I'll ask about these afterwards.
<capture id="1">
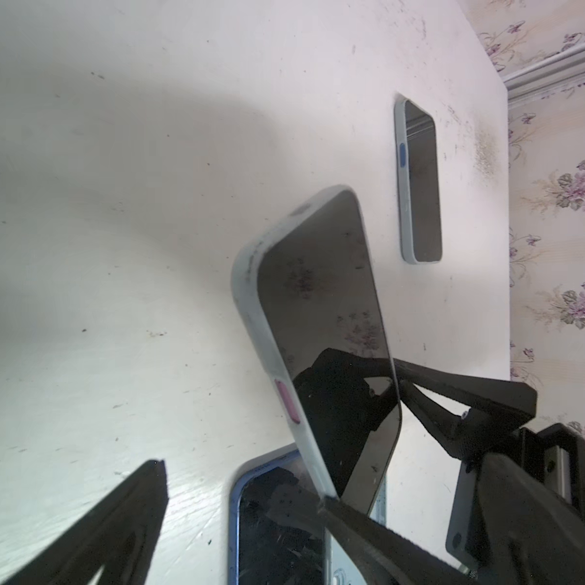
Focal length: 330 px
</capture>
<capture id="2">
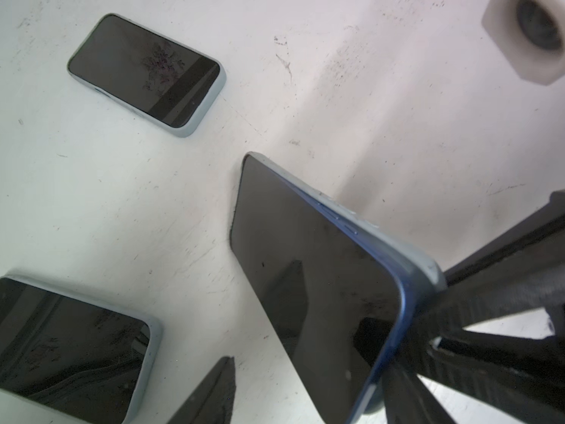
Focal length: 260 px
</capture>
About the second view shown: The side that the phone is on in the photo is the left.
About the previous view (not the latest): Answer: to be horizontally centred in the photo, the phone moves left.
